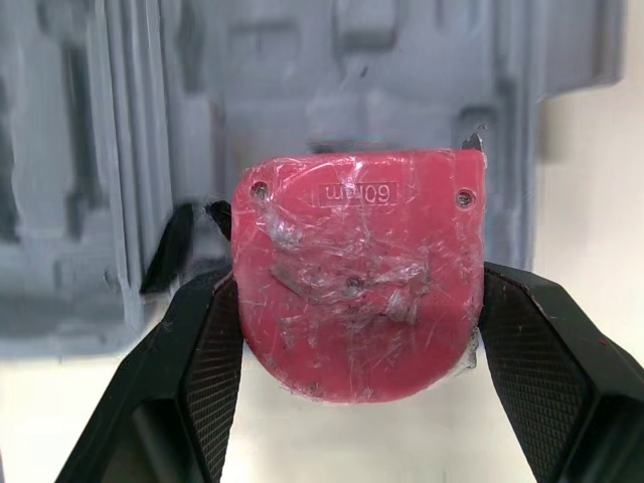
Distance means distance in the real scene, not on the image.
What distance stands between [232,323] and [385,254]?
3.6cm

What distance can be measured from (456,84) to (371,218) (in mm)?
74

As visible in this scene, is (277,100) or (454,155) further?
(277,100)

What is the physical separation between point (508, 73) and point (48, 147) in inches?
6.04

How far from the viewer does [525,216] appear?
0.13 m

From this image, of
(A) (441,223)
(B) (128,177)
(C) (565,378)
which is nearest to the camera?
(C) (565,378)

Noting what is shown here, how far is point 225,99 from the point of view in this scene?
13.2cm

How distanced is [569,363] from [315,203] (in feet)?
0.18

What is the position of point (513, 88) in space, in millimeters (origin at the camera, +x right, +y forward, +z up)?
(61, 125, 50)

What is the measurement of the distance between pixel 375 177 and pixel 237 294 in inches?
1.55

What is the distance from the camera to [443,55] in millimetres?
130

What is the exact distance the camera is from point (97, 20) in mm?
126

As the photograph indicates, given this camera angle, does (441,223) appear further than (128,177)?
No

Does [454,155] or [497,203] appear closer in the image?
[454,155]

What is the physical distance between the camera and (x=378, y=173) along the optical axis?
85 mm

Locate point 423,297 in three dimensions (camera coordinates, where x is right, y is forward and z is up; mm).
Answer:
(21, 84, -12)

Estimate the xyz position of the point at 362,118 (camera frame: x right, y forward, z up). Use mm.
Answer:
(13, 130, 41)

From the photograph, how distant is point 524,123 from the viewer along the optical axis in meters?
0.13

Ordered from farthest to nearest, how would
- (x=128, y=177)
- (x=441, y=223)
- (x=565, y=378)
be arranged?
(x=128, y=177)
(x=441, y=223)
(x=565, y=378)

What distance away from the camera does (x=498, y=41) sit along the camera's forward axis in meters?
0.13

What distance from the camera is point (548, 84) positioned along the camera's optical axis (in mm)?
119

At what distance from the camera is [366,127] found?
0.13m
